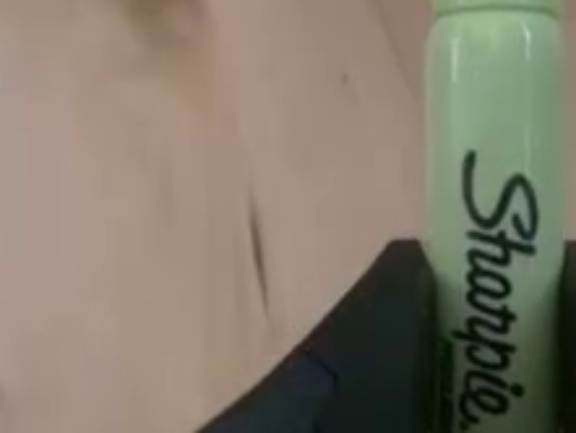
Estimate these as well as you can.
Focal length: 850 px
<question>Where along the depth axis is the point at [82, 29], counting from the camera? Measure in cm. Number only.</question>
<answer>27.6</answer>
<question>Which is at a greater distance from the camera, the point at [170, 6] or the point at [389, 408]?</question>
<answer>point at [170, 6]</answer>
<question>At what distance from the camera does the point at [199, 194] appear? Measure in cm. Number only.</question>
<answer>24.8</answer>
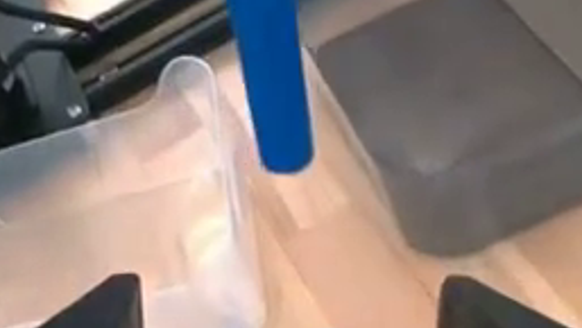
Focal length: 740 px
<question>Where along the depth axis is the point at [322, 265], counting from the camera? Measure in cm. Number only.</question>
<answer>37.9</answer>
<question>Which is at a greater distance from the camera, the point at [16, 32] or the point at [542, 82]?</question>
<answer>point at [16, 32]</answer>
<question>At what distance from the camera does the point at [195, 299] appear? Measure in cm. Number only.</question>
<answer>30.8</answer>
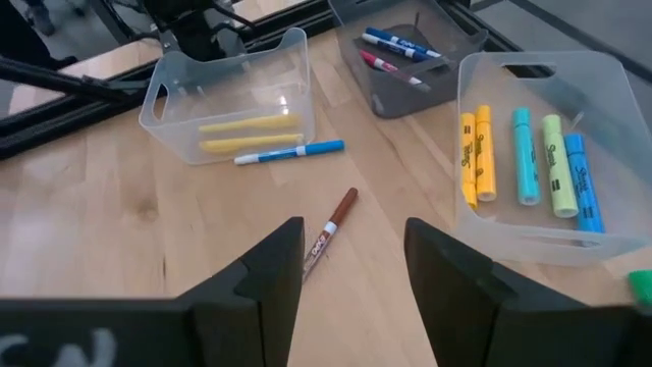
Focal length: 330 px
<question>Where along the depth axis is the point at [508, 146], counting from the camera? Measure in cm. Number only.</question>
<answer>36.5</answer>
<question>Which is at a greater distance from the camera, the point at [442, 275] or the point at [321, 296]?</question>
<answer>point at [321, 296]</answer>
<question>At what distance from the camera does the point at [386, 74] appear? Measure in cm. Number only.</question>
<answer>36.3</answer>
